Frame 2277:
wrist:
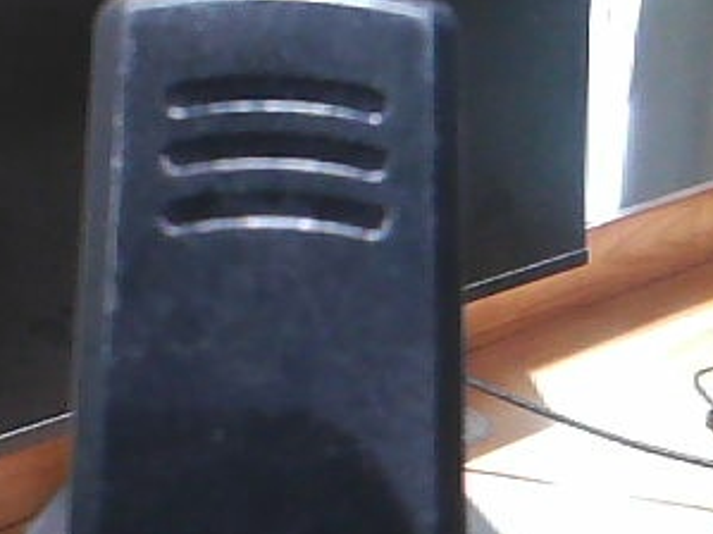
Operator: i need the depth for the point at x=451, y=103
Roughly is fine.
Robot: About 11 centimetres.
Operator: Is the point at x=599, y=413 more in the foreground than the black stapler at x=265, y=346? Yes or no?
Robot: No
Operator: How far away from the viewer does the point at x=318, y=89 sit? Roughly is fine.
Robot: About 11 centimetres from the camera.
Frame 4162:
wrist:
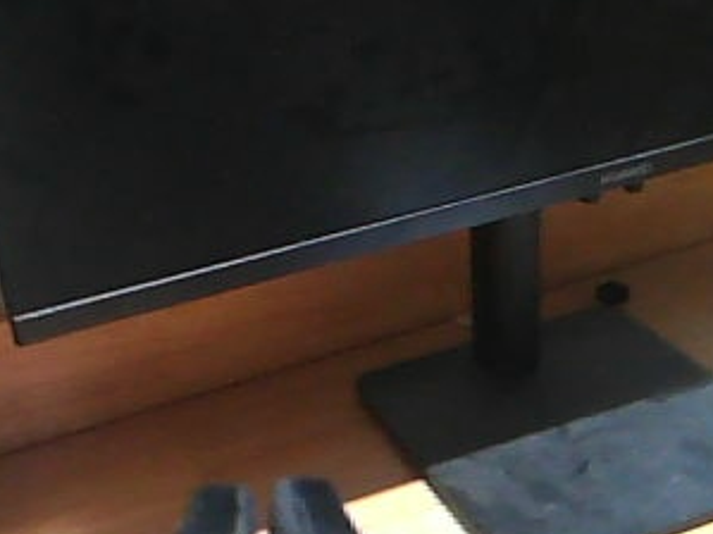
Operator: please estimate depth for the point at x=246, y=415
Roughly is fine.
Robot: About 66 centimetres.
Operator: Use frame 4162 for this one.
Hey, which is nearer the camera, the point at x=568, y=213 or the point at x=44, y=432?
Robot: Should be the point at x=44, y=432.
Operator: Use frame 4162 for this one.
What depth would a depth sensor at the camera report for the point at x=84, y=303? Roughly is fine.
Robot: I'd estimate 45 centimetres.
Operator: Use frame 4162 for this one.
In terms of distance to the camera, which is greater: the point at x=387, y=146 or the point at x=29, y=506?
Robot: I think the point at x=29, y=506.
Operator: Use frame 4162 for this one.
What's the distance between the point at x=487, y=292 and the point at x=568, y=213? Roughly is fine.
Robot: Around 13 centimetres, point to point.
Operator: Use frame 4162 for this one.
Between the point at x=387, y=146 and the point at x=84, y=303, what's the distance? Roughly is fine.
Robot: Around 13 centimetres.
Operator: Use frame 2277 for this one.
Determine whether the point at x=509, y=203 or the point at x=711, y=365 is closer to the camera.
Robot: The point at x=509, y=203 is nearer the lens.
